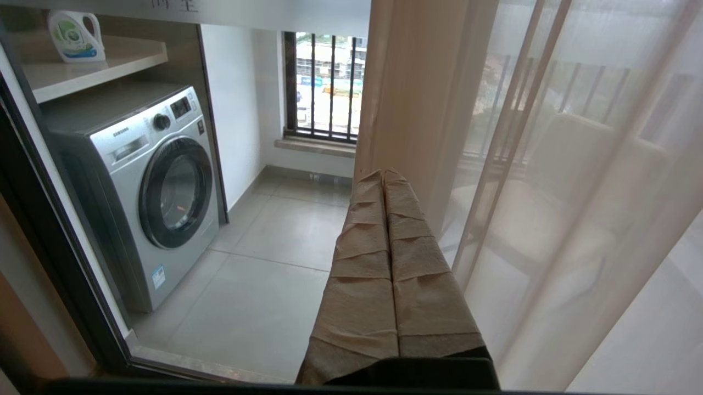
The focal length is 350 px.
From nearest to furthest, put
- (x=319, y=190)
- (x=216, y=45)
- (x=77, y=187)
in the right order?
(x=77, y=187)
(x=216, y=45)
(x=319, y=190)

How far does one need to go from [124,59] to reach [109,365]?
1116 millimetres

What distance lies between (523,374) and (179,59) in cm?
163.6

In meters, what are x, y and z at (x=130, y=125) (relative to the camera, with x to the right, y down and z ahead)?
(-0.750, -0.271, 1.178)

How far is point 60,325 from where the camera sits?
3.478 feet

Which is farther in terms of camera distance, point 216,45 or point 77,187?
point 216,45

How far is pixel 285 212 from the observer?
80.12 inches

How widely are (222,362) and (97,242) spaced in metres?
0.628

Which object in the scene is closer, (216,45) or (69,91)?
(69,91)

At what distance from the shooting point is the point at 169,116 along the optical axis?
4.350 ft

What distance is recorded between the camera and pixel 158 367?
4.053 ft

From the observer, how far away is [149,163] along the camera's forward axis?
1.254 m

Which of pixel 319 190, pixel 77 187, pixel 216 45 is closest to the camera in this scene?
pixel 77 187

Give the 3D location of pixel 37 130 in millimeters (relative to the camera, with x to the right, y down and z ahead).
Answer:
(-771, -186, 853)

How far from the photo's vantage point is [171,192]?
4.630ft

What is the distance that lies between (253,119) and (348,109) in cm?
56.9

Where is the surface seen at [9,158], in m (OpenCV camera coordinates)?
(-0.774, -0.108, 0.788)

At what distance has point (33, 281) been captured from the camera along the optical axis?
96.0cm

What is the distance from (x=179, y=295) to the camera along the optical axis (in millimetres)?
1567

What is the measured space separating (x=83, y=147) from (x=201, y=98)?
0.584 m

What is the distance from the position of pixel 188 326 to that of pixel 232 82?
115.9 cm

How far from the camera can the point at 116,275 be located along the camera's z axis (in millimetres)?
1331

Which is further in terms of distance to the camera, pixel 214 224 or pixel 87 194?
pixel 214 224
